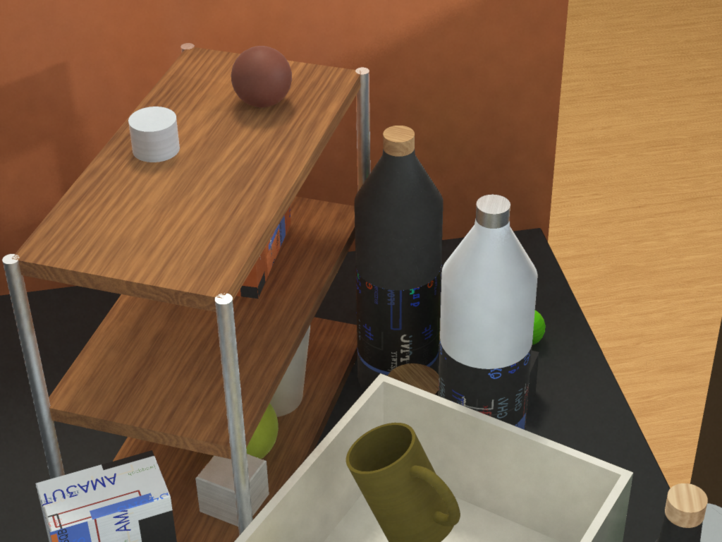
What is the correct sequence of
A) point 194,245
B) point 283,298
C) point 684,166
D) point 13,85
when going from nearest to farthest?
point 194,245, point 283,298, point 13,85, point 684,166

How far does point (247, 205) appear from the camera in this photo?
1.17 metres

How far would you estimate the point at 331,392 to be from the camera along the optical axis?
1462 millimetres

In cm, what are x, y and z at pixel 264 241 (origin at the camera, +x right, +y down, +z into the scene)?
(-8.0, -2.5, 114.1)

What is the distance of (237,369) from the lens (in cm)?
110.9

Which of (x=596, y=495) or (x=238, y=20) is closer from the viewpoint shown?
(x=596, y=495)

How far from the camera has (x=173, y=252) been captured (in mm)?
1117

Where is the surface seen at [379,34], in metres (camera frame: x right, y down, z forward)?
(0.020, -0.259, 1.509)

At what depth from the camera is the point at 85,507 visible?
1120mm

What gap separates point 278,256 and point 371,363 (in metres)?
0.16

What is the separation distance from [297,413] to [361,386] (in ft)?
0.29

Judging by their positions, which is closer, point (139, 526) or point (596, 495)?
point (139, 526)

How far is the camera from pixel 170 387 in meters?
1.23

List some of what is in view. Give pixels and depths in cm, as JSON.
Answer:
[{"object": "cube", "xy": [222, 488], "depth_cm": 129.0}, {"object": "mug", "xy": [402, 485], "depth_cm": 117.1}]

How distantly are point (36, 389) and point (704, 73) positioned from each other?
293.6 cm

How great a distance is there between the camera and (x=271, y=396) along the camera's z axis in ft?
4.06

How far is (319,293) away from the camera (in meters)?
1.33

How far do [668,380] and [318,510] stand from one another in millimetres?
1666
